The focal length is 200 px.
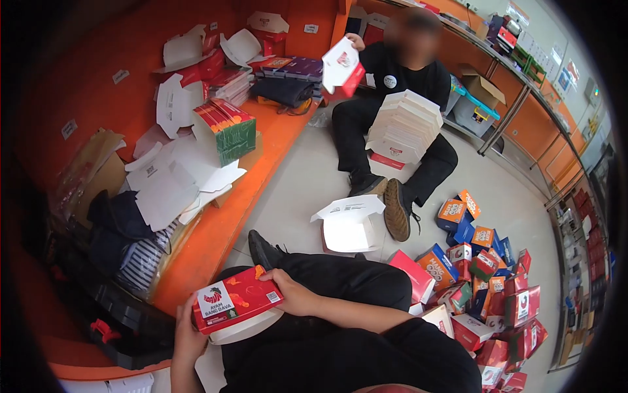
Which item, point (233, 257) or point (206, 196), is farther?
point (233, 257)

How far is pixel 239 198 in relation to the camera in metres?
0.58

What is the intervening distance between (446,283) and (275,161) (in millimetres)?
793

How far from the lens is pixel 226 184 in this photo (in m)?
0.48

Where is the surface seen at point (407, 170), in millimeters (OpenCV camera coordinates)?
(490, -174, 965)

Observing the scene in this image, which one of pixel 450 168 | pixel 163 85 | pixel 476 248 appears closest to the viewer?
pixel 163 85

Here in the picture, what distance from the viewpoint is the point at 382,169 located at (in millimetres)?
929

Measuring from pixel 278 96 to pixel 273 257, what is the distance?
0.68m

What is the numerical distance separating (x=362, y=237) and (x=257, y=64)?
100.5cm

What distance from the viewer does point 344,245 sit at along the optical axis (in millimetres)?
708

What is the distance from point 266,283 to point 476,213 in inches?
42.99

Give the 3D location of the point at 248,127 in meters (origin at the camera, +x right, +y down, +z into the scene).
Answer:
(-0.168, -0.196, 0.475)

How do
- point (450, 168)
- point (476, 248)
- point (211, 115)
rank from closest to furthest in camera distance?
point (211, 115), point (476, 248), point (450, 168)

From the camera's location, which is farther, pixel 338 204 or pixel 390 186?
pixel 390 186

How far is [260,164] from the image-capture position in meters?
0.66

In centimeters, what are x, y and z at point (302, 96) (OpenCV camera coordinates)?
(-5.1, -46.0, 78.3)

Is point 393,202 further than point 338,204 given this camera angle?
Yes

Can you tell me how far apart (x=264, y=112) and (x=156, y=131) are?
0.48 m

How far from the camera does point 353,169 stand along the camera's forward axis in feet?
2.89

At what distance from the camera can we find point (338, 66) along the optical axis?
1.856 ft

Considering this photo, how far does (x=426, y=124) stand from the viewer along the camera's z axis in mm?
716

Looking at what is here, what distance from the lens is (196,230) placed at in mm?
509

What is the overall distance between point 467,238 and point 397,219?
0.41 metres
